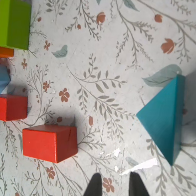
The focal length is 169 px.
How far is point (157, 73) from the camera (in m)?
0.145
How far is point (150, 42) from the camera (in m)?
0.148
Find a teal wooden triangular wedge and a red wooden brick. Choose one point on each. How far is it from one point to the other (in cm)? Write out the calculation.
Teal wooden triangular wedge: at (164, 116), depth ~ 11.1 cm
Red wooden brick: at (49, 143), depth ~ 17.3 cm
Offset across the image ~ 10.6 cm
Depth offset = 17.3 - 11.1 = 6.2 cm
Straight-line distance = sqrt(offset across the image**2 + depth offset**2) = sqrt(10.6**2 + 6.2**2) = 12.3 cm
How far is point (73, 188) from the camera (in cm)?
19.5
